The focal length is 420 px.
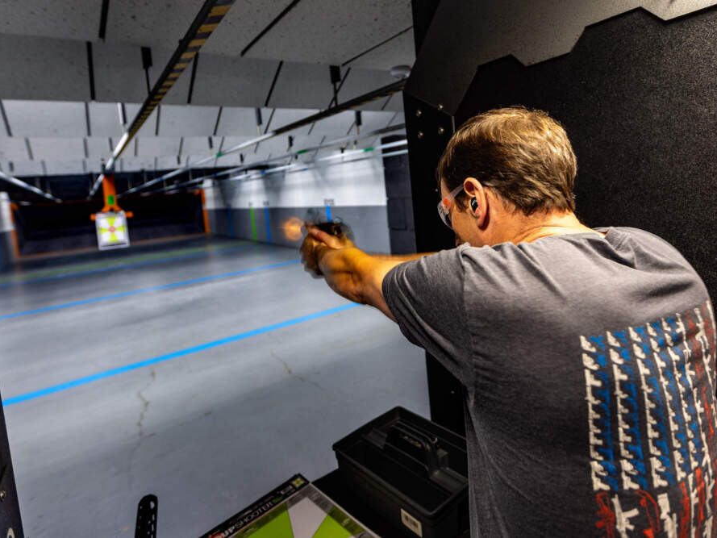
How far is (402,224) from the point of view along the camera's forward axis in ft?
25.4

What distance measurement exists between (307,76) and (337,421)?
3.00 m

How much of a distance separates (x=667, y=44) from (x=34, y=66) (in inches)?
136

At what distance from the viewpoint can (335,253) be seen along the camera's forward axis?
3.92 feet

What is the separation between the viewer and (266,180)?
13.2 m

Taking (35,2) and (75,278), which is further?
(75,278)

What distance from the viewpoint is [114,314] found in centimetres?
597

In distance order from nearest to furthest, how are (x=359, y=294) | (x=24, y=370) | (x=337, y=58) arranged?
(x=359, y=294)
(x=337, y=58)
(x=24, y=370)

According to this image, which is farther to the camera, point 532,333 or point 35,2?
point 35,2

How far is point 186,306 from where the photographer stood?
611 centimetres

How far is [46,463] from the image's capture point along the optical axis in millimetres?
2536

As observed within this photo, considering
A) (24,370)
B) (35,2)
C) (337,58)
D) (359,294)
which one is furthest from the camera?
(24,370)

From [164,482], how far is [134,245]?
16404 millimetres

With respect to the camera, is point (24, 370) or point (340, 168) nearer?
point (24, 370)

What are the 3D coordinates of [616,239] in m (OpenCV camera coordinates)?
(0.47, -0.05, 0.79)

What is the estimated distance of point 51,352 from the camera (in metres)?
4.56

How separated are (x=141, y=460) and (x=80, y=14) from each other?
2384 mm

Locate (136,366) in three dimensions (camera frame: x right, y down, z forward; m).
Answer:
(-2.12, 0.93, 4.00)

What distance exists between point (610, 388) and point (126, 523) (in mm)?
2276

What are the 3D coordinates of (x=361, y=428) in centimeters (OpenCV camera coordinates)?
(1, 63, 166)

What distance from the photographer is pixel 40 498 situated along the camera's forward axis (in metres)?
2.23

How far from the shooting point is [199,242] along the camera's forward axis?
51.1ft

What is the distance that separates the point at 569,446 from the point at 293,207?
11654 millimetres
